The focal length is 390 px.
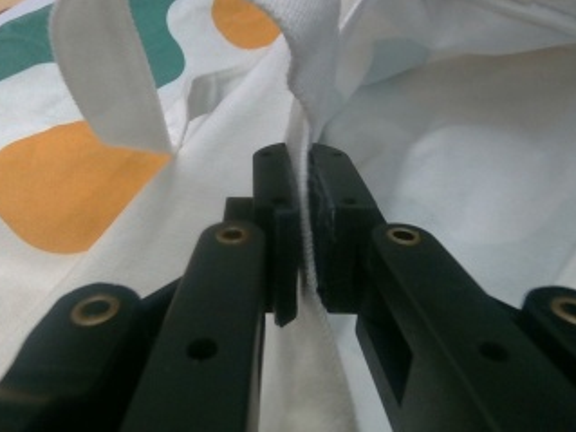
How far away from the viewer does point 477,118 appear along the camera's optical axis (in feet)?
0.721

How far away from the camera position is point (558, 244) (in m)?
0.197

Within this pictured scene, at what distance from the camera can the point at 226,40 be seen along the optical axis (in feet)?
0.900

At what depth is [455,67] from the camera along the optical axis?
22.5cm

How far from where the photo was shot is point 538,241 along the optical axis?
0.649 feet

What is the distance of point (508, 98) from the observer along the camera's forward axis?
22.6 centimetres

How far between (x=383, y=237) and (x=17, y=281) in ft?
0.578

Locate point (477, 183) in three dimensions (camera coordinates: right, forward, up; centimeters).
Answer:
(9.9, 20.9, 1.7)

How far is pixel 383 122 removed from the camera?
0.693ft

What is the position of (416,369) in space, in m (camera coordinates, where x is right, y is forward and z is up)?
(0.020, 0.061, -0.024)

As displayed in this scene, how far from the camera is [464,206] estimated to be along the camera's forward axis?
205mm

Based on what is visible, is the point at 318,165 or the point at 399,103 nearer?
the point at 318,165

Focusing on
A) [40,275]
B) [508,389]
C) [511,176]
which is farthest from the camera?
[511,176]

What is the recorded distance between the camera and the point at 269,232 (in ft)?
0.287

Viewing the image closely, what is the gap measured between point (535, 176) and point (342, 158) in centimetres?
15.8

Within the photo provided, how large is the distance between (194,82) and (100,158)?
0.079 metres

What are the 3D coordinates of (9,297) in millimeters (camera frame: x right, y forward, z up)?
(-126, 170, -37)

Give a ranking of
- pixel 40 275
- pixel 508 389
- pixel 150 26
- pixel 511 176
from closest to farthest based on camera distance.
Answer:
pixel 508 389 < pixel 40 275 < pixel 511 176 < pixel 150 26

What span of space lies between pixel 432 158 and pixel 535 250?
0.217 ft

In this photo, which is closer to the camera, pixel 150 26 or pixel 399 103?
pixel 399 103

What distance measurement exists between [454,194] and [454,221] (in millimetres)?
15

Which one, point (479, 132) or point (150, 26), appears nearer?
point (479, 132)

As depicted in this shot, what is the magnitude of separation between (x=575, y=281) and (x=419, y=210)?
0.076 m
